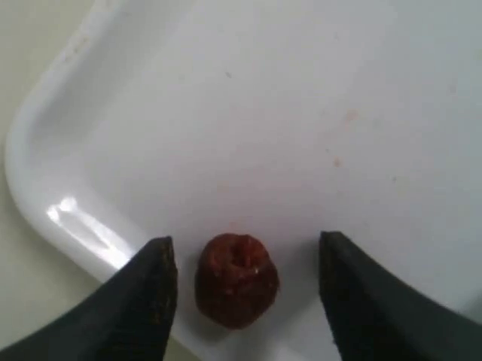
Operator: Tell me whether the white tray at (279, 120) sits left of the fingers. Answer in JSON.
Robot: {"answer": false}
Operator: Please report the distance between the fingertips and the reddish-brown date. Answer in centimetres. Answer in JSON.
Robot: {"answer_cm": 1.2}
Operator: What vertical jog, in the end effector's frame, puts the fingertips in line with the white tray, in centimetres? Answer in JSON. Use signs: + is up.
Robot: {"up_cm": 4.2}
